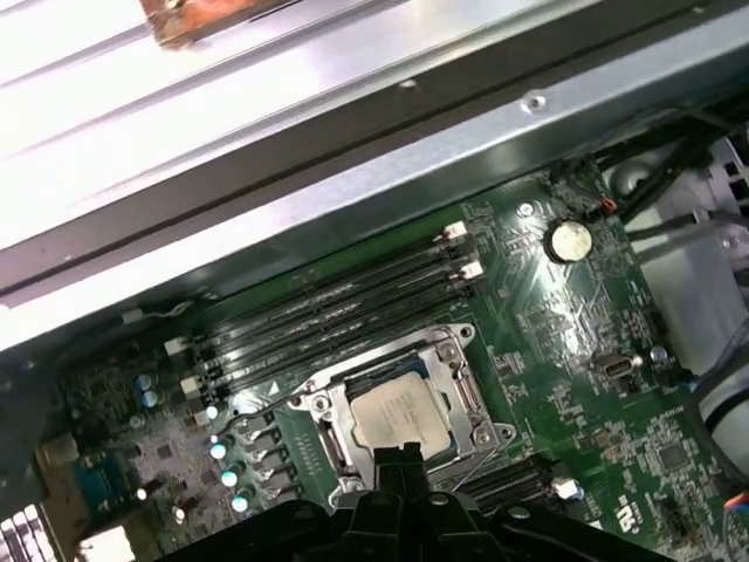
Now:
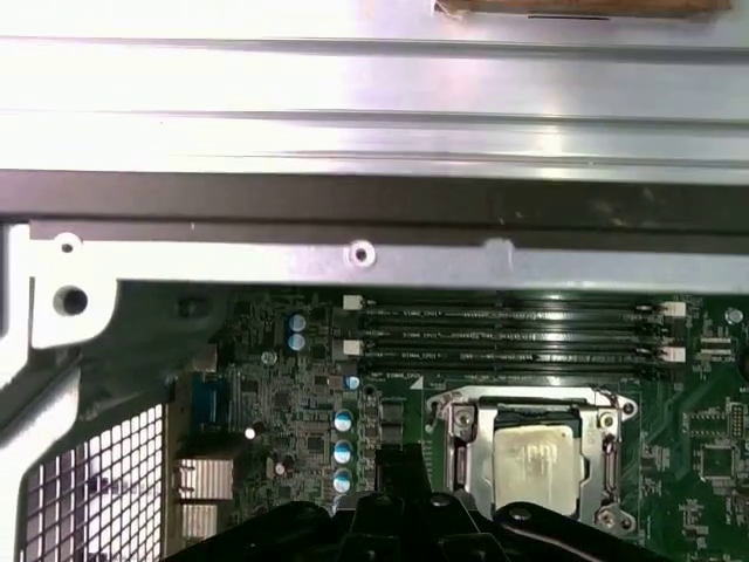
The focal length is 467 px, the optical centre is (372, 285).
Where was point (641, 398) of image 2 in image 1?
[475, 317]
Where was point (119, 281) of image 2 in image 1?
out of view
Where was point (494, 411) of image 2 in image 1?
[342, 386]
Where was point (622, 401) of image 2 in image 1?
[456, 328]
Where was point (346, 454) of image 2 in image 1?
[232, 477]
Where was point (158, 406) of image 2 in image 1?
[29, 508]
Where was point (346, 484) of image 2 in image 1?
[242, 502]
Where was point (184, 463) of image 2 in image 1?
[82, 544]
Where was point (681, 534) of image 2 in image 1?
[560, 421]
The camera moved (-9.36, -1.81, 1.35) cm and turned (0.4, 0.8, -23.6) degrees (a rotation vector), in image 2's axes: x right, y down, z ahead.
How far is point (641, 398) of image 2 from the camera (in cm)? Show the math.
Match in image 1: (475, 317)
Lens distortion: small
With the camera's turn undone = (475, 317) rotated by (-0.4, -0.8, 23.6) degrees = (446, 357)
Disparity in x = 446 − 641 = -195 px
Pixels from centre = 446 − 372 = 74 px
Depth = (focal length × move right − pixels from centre × move ahead) / disparity = (467 × (-9.36) − 74 × 1.35) / (-195) = (-4371.12 − 99.9) / (-195) = -4471.02 / (-195) = 22.9 cm
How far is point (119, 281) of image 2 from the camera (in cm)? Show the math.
Match in image 1: out of view, so can't triangulate
Depth ≈ 8.0 cm
